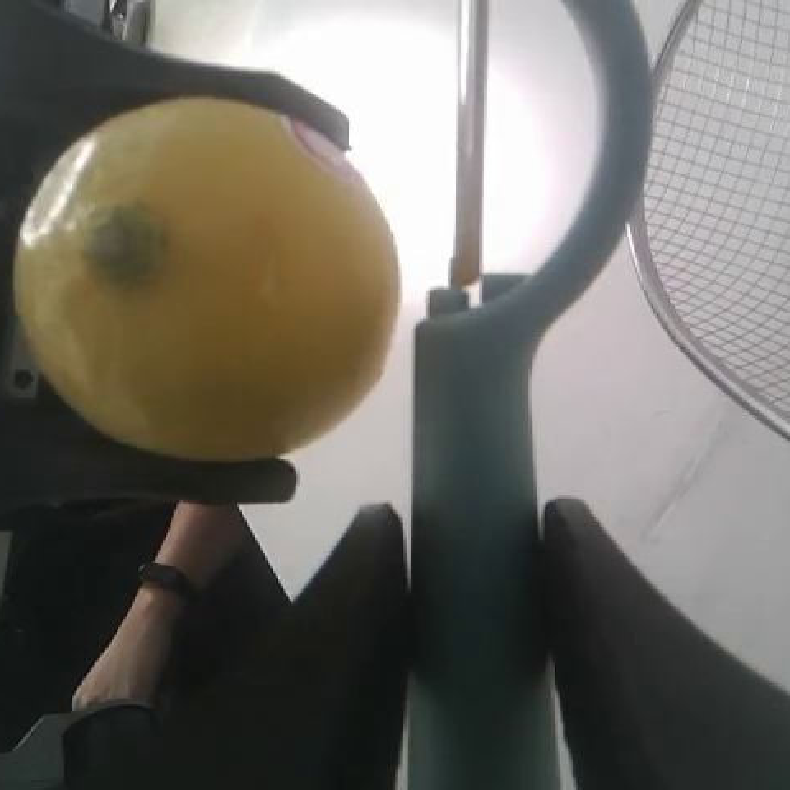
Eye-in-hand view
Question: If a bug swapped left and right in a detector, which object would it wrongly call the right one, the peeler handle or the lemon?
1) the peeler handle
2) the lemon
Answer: 2

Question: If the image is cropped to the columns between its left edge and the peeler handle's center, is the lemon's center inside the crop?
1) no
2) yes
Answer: 2

